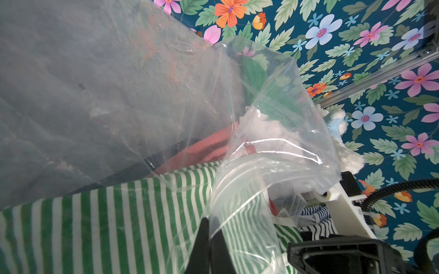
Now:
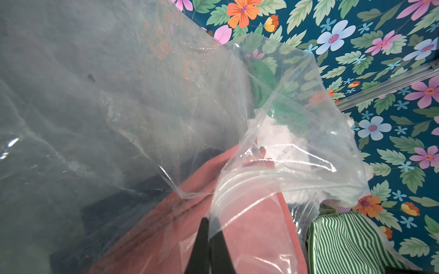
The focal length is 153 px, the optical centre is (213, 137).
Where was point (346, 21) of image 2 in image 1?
[332, 15]
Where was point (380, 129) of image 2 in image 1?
[372, 119]
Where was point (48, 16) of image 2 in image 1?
[38, 30]
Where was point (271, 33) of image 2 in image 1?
[259, 31]
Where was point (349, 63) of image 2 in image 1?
[339, 55]
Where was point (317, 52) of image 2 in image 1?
[307, 47]
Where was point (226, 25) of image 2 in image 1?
[215, 25]
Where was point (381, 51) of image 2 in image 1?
[369, 43]
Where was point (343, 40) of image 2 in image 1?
[331, 33]
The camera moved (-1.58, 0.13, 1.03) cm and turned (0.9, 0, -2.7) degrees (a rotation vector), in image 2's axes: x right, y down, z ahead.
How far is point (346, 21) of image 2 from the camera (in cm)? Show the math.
Match in image 1: (332, 15)
Lens distortion: small, but non-square pixels can throw off triangulation
Estimated depth ~ 36.8 cm
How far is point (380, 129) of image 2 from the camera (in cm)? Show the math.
Match in image 1: (372, 119)
Lens distortion: small
Without the rotation = (372, 119) rotated by (-0.9, 0, 2.7) degrees = (372, 129)
Parallax in x = 372 - 380 = -8 px, too small to triangulate
Estimated depth ~ 57.0 cm
